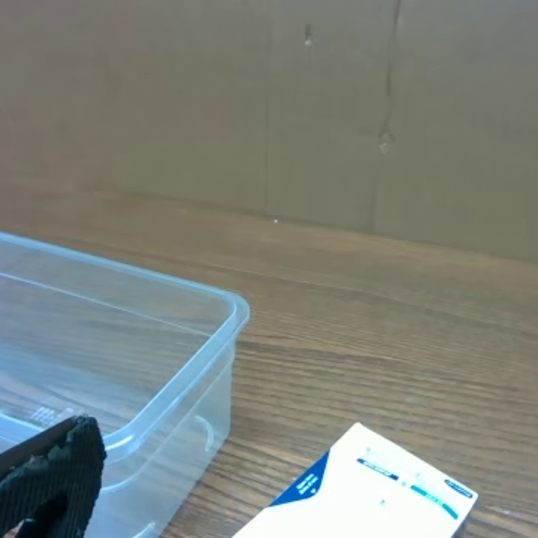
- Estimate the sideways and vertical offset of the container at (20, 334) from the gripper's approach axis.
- 24 cm to the left and 14 cm down
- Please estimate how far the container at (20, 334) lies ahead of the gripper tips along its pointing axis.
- ~25 cm
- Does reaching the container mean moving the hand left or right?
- left
